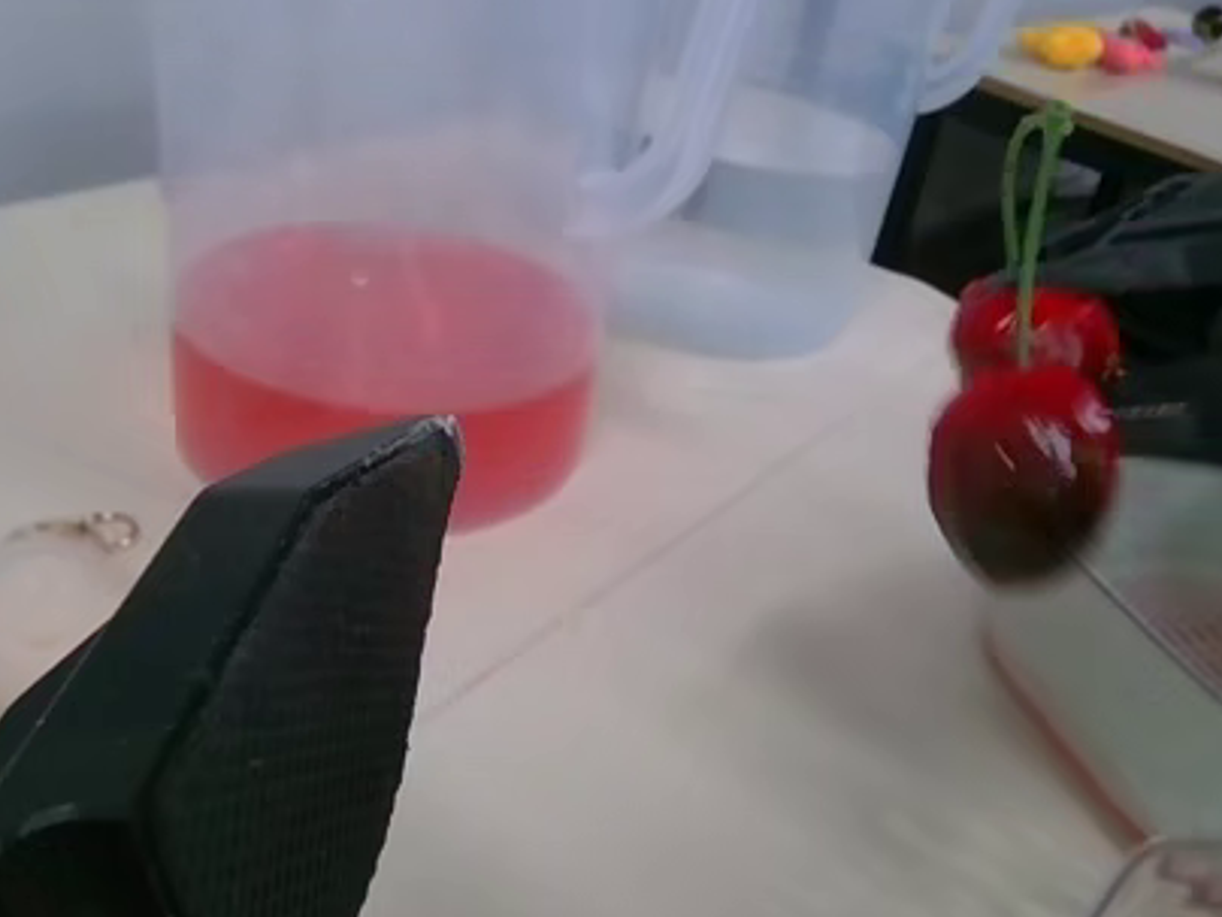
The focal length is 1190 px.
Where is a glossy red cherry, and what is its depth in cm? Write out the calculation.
Pixel: (1020, 473)
Edge pixels: (1023, 370), (1023, 582)
Span in pixels = 582 − 370 = 212 px
Real span ≈ 2.9 cm
Depth = focal length × real span / span in pixels = 1190 × 2.9 / 212 = 16.3 cm
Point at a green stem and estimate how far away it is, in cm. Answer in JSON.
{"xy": [1029, 261], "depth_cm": 18.4}
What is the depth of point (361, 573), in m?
0.077
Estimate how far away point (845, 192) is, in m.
0.598
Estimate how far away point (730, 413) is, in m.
0.561
